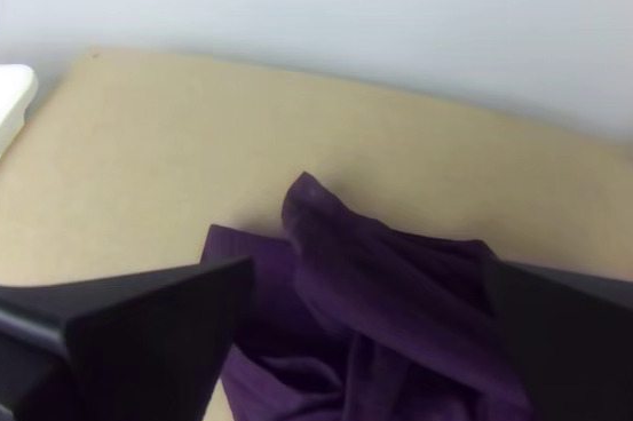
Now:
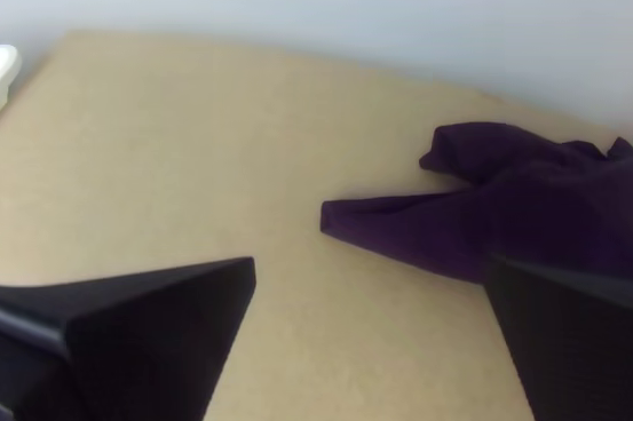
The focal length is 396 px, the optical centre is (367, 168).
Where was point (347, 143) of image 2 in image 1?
[363, 169]
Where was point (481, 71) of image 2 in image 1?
[492, 88]
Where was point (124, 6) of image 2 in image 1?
[137, 20]
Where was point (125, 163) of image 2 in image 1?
[146, 189]
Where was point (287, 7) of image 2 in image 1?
[301, 24]
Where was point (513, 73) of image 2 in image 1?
[523, 90]
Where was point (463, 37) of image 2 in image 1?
[474, 55]
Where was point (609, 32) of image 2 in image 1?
[619, 49]
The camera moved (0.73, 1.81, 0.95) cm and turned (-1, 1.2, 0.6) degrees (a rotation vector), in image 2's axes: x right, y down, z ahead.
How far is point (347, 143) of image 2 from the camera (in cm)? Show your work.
In image 1: (363, 169)
Lens distortion: small
Without the rotation = (363, 169) rotated by (1, -1.2, -0.6) degrees = (355, 162)
Parallax in y = 162 - 143 = 19 px
Pixels from centre = 162 - 168 = -6 px
Depth = (focal length × move down - pixels from centre × move ahead) / parallax = (396 × 1.81 - (-6) × 0.95) / 19 = (716.76 - (-5.7)) / 19 = 722.46 / 19 = 38.0 cm
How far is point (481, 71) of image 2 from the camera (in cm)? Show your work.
In image 1: (492, 88)
Lens distortion: small
Without the rotation = (492, 88) rotated by (1, -1.2, -0.6) degrees = (483, 80)
Parallax in y = 80 - 71 = 9 px, too small to triangulate
Estimated depth ≈ 76.5 cm
